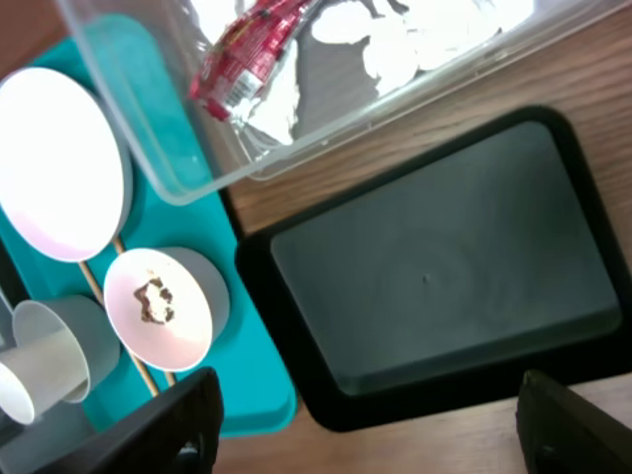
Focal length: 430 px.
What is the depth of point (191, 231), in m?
0.410
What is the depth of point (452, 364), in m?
0.358
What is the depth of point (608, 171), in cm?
28.6
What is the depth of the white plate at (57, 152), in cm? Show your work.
True size ≈ 18.2 cm
Edge pixels: (4, 80), (106, 245)
Apparent size = sqrt((106 - 4)^2 + (245 - 80)^2) = 194 px
Distance from the camera = focal length * true size / apparent size = 430 * 18.2 / 194 = 40.3 cm
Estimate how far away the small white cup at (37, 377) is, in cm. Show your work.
True size ≈ 6.6 cm
Edge pixels: (25, 346), (49, 407)
Apparent size = sqrt((49 - 25)^2 + (407 - 346)^2) = 66 px
Distance from the camera = focal length * true size / apparent size = 430 * 6.6 / 66 = 43.0 cm
